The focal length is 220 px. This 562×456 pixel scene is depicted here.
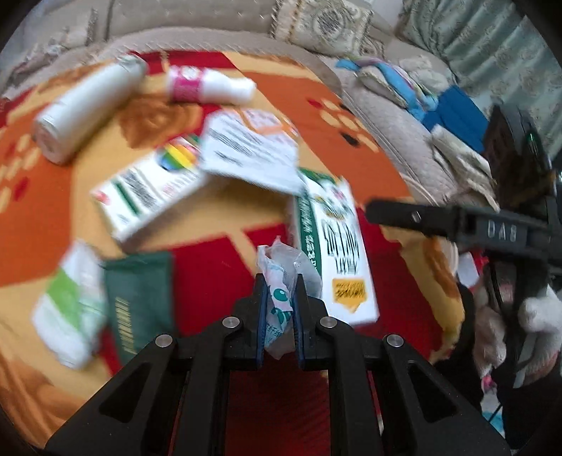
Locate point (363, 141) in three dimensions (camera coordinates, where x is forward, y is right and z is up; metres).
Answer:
(0.308, 0.130, 0.135)

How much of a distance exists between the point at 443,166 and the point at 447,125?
0.46 meters

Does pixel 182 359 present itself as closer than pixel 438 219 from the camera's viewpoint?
Yes

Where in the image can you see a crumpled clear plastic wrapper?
[281, 280]

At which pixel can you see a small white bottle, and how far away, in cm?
(209, 86), 20.8 cm

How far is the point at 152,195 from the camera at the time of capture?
128 millimetres

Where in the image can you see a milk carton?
[333, 246]

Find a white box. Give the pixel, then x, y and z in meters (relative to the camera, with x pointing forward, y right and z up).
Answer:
[150, 196], at (0.127, -0.088, 0.021)

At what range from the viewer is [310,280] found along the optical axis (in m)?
0.11

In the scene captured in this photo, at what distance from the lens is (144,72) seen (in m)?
0.19

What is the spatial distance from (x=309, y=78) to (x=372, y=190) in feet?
1.08

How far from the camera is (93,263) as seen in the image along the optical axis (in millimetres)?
99

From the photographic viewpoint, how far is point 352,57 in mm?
1095

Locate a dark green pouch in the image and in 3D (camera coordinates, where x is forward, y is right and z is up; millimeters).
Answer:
(139, 302), at (99, -79, -42)

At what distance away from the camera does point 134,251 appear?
128 millimetres

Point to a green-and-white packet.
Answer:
(68, 305)

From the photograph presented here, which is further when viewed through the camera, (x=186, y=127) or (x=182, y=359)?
(x=186, y=127)

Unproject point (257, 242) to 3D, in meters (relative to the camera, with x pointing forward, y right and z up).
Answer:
(0.167, -0.018, -0.011)

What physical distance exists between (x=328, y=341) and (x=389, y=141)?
1006mm

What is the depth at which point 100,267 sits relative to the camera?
99 millimetres

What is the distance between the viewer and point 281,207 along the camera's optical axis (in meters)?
0.19

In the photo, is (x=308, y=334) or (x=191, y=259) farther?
(x=191, y=259)

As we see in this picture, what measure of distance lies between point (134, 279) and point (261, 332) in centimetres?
8.3
